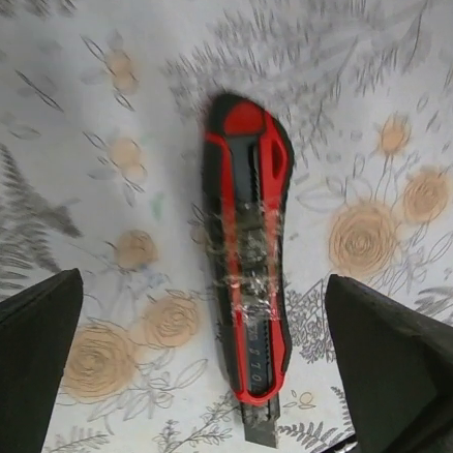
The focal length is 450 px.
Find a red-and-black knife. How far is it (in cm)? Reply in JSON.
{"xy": [248, 149], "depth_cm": 18.8}
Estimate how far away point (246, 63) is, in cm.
19.7
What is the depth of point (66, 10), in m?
0.176
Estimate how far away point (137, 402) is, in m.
0.219
